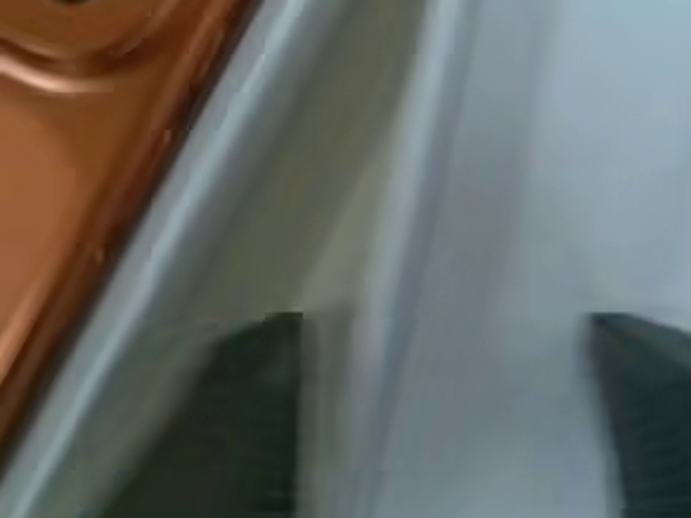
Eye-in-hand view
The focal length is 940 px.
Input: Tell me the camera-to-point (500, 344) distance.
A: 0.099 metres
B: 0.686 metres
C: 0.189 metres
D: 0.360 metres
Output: A
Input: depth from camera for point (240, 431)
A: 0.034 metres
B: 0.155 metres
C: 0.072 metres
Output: C
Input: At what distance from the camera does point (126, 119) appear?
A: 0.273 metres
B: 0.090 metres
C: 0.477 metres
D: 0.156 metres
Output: B
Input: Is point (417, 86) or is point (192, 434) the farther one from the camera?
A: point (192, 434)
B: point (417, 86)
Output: B
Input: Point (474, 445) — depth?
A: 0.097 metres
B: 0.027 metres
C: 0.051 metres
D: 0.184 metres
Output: A
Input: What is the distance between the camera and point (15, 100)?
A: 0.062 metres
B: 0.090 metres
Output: B
